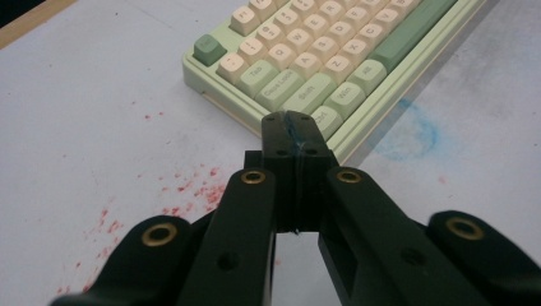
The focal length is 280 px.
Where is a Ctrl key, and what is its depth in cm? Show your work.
Position in the image: (209, 50)
Endpoints: (197, 59), (216, 40)
Apparent size = √((216 − 197)² + (59 − 40)²) = 27 px
Real size ≈ 1.9 cm
Depth = focal length × real size / apparent size = 280 × 1.9 / 27 = 19.7 cm
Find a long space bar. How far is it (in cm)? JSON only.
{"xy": [393, 49], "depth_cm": 18.1}
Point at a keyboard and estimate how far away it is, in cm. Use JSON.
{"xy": [322, 59], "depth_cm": 18.8}
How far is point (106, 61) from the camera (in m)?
0.27
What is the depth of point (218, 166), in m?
0.19
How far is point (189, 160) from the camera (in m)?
0.20
